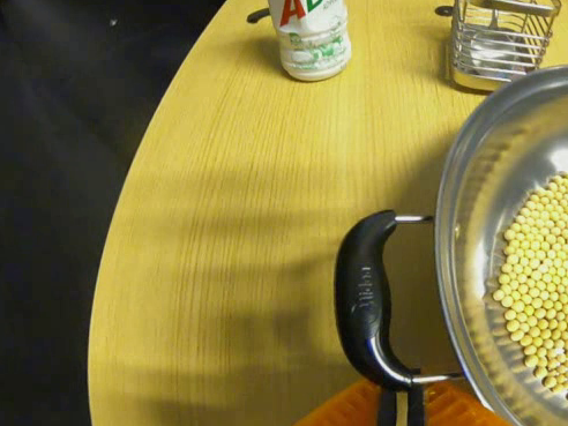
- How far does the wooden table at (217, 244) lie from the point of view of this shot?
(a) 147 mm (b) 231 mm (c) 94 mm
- b
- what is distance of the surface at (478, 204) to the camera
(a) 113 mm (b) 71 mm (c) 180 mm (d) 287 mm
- c
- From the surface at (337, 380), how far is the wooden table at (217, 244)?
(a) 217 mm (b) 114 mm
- b
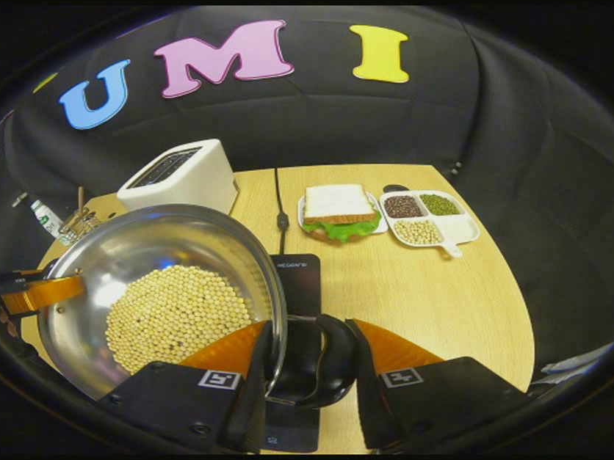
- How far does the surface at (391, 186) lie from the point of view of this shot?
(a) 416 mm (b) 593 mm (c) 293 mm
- a
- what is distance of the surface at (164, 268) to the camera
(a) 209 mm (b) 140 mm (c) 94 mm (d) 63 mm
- a
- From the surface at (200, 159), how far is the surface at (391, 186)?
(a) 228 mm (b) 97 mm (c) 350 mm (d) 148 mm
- c
